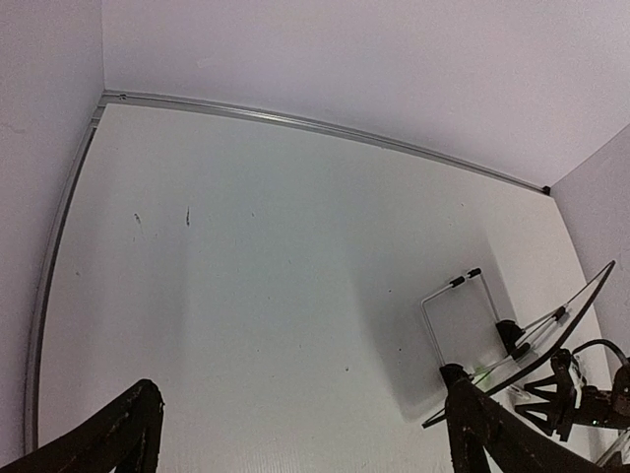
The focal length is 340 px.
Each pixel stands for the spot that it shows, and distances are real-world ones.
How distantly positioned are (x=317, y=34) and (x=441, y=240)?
381 millimetres

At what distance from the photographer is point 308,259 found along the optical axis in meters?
0.425

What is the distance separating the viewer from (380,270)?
0.455 m

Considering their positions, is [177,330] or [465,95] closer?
[177,330]

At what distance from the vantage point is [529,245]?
0.633 metres

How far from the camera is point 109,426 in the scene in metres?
0.063

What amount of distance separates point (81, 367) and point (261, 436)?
0.199 metres

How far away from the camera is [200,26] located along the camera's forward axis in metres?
0.399

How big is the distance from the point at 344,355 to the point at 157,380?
0.213m

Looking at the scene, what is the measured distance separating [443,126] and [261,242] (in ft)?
1.493

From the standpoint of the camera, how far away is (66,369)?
0.261 m

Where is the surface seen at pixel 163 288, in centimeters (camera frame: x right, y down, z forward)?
(-15.7, 6.4, 34.3)

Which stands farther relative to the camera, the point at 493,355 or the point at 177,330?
the point at 493,355

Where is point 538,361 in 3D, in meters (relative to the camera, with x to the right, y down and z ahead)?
(0.184, 0.104, 0.208)

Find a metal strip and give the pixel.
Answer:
(325, 126)

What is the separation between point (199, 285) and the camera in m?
0.359

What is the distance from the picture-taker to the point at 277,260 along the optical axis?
1.340 feet

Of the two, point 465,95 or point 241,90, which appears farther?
point 465,95
